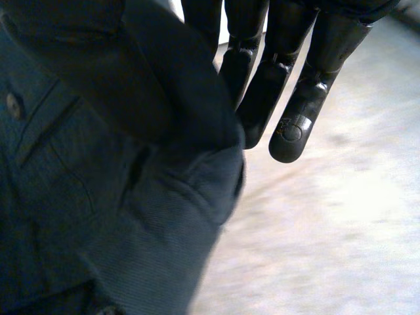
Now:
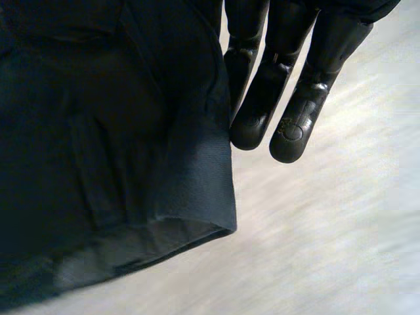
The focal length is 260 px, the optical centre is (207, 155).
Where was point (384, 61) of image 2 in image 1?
[395, 150]
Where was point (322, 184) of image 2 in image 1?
[348, 281]
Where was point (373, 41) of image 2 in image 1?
[381, 132]
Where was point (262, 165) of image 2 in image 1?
[283, 260]
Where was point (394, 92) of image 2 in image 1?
[410, 180]
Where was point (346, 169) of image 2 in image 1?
[372, 264]
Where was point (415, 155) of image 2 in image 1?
out of view
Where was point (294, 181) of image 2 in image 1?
[318, 278]
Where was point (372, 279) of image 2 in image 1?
out of view
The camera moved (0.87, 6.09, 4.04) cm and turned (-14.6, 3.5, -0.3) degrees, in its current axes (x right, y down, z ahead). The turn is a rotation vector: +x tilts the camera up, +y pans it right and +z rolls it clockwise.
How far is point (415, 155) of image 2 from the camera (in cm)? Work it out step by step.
Same point in image 1: out of view, so can't triangulate
Depth by eye ≈ 66.0 cm
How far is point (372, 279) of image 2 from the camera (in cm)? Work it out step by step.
Same point in image 1: out of view, so can't triangulate
Depth by eye ≈ 55.2 cm
